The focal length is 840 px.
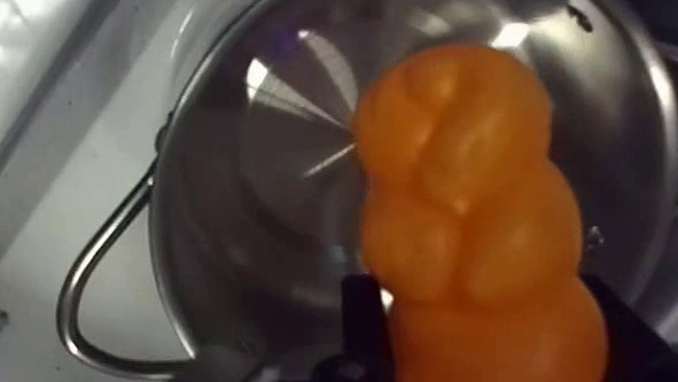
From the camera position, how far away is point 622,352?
14.1 centimetres

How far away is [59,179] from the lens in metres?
0.20

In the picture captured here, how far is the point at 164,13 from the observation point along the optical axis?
195 mm

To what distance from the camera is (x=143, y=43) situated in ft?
0.64

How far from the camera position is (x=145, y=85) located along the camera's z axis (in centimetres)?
20.0

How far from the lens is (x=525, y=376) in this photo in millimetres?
135

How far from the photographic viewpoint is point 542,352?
0.444 feet

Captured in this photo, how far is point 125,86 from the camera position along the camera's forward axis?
0.644ft

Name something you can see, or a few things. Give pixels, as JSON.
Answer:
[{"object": "silver pot", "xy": [272, 213]}]
